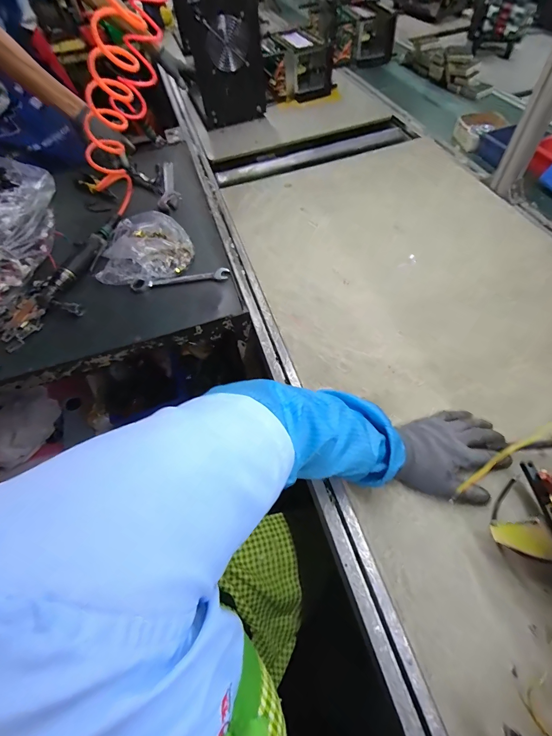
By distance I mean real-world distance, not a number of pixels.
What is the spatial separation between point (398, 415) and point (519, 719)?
1.111 ft

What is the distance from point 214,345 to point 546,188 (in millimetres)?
877

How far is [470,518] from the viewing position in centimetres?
44.1

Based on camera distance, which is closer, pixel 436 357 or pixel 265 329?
pixel 436 357

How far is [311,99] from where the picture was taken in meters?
1.167

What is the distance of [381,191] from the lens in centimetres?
85.4

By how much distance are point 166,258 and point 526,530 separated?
2.449 feet

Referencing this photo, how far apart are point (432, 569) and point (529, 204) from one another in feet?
2.649

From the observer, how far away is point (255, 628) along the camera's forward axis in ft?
1.764

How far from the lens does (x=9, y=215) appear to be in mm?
755

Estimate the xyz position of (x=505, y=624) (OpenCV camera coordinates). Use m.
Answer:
(0.258, 0.289, 0.383)

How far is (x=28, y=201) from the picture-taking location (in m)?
0.779

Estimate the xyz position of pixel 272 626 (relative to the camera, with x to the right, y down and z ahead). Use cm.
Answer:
(-0.6, 42.4, 56.1)

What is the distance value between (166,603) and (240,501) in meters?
0.077

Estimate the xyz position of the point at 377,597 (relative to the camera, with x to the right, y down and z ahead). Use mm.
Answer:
(120, 269, 401)

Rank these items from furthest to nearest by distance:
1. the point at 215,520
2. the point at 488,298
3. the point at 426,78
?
the point at 426,78 > the point at 488,298 > the point at 215,520

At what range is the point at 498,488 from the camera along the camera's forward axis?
45.5 centimetres

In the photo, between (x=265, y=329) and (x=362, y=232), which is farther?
(x=362, y=232)

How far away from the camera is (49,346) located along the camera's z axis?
2.183 ft

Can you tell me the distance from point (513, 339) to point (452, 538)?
0.341m

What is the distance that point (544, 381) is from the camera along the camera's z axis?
520mm

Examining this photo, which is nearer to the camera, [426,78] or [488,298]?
[488,298]

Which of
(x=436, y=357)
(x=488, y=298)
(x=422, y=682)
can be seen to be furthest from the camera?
(x=488, y=298)
